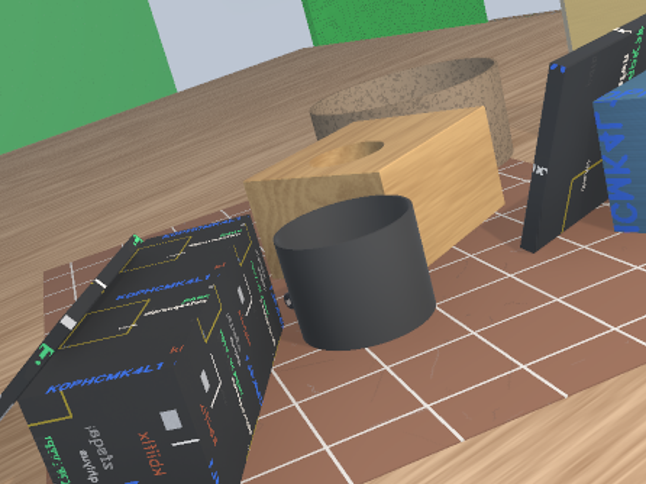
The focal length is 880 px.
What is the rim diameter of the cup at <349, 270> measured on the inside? 5.3 cm.
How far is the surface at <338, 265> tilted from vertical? 0 deg.
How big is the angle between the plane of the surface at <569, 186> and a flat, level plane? 68 deg.
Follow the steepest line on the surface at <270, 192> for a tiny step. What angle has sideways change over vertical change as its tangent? 0 deg.
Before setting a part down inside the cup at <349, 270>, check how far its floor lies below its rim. 3.6 cm.
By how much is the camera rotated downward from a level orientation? 17 deg.
